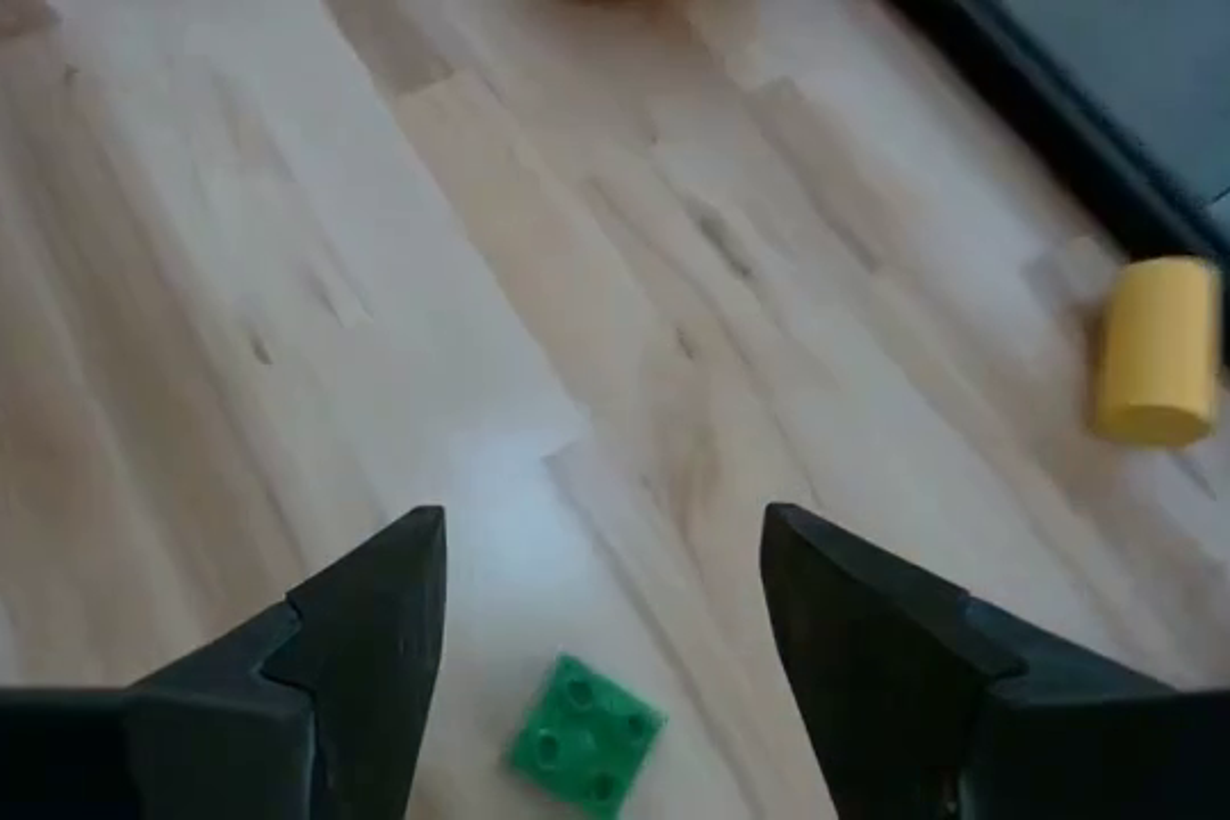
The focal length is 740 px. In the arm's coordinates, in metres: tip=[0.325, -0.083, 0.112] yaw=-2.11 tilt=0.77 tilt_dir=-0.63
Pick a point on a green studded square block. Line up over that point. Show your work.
Green studded square block: pixel (586, 734)
Going straight down, the gripper lands at: (533, 634)
Offset right in the picture ≈ 0.013 m
Offset up in the picture ≈ -0.027 m
Picture right, in the arm's axes = (cos(yaw), sin(yaw)) = (cos(-2.11), sin(-2.11)) = (-0.513, -0.858)
Picture up, in the arm's axes = (-sin(yaw), cos(yaw)) = (0.858, -0.513)
Move = offset right * picture right + offset up * picture up = 0.013 * (-0.513, -0.858) + (-0.027) * (0.858, -0.513) = (-0.030, 0.003) m
Goal = tip + move = (0.325, -0.083) + (-0.030, 0.003) = (0.295, -0.080) m
Distance to move = sqrt((-0.030)^2 + 0.003^2) = 0.030 m
Lined up to begin with (within 0.02 m)? 0.030 >= 0.02, so no
